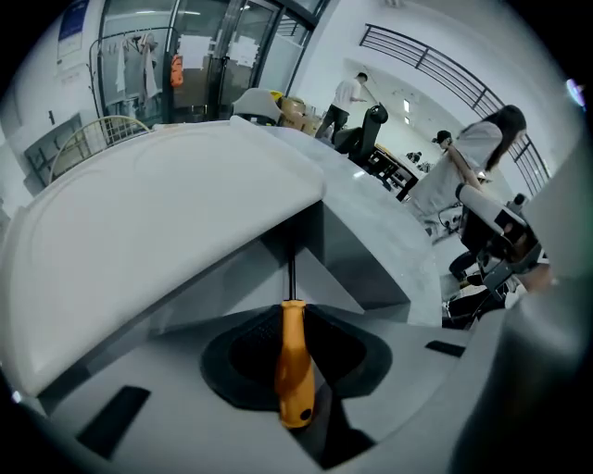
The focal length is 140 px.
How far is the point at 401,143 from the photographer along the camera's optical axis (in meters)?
4.79

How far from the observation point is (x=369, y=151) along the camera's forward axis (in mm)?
1238

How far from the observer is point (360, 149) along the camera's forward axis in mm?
1100

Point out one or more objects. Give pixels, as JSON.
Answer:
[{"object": "screwdriver", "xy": [295, 370]}]

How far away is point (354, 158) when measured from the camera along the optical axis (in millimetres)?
1196

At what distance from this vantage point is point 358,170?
0.37 metres

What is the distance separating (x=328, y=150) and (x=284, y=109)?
9.852 ft

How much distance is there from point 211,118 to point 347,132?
231.5 cm

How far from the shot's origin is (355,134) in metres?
1.11

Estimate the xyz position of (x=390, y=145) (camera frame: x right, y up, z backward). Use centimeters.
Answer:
(471.0, 441.1, -519.1)

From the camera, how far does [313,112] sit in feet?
8.32

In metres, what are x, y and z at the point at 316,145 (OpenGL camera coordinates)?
(0.076, 0.291, -0.394)

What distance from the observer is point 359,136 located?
1.13 m
